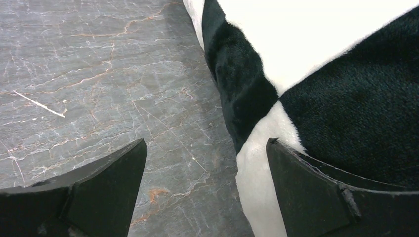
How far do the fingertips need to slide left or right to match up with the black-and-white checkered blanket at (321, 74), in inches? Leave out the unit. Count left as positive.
-3
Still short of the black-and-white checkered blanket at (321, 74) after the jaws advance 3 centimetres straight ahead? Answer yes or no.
no
